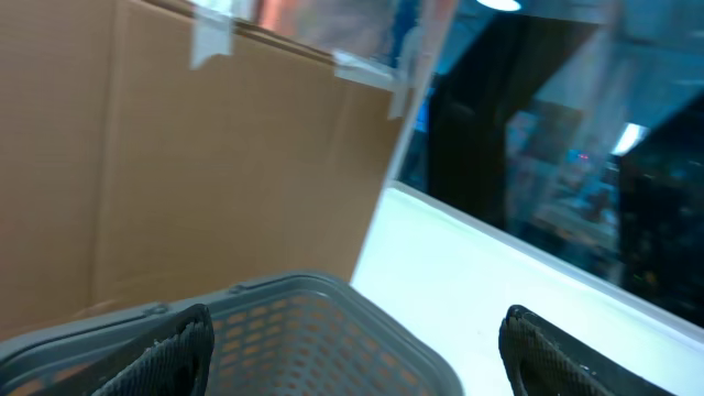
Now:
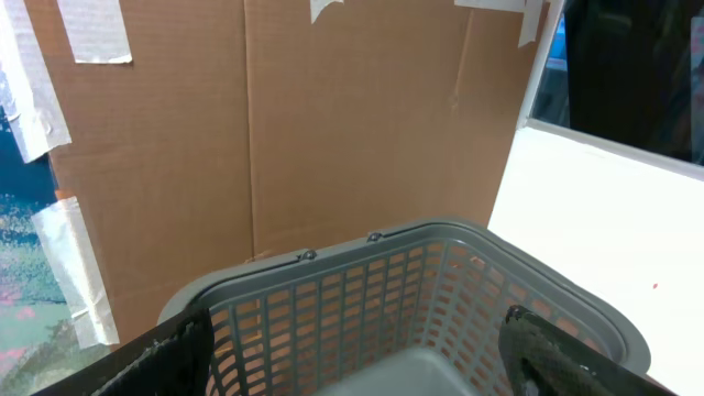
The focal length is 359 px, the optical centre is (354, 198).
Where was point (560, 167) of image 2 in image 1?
[416, 226]
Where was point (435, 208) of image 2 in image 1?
[304, 257]
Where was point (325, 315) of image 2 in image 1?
hidden
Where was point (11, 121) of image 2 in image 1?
out of view
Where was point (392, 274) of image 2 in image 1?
[252, 327]
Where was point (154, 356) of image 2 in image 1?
on the gripper
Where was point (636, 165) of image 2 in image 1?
[471, 231]
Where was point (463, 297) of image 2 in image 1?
[322, 349]
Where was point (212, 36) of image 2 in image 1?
[71, 62]
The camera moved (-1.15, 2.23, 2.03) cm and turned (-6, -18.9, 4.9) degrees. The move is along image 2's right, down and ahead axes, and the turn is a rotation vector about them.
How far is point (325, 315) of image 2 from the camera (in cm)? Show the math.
Match in image 1: hidden, so can't triangulate
Depth ≈ 45.6 cm
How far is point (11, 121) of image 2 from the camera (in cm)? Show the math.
Match in image 1: out of view, so can't triangulate
Depth ≈ 33.5 cm
